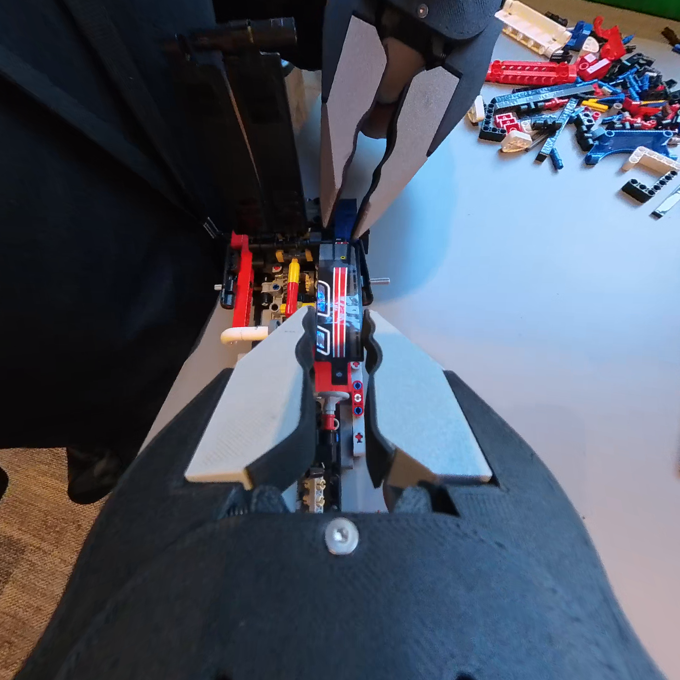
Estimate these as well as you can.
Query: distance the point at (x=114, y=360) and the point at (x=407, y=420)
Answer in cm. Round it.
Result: 20 cm
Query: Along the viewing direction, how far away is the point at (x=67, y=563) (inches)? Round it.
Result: 31 in
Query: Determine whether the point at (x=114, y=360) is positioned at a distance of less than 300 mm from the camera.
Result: yes
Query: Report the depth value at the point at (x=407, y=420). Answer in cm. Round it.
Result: 8 cm
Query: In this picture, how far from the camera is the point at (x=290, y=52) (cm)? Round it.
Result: 26 cm
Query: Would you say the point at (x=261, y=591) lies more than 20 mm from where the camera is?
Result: yes
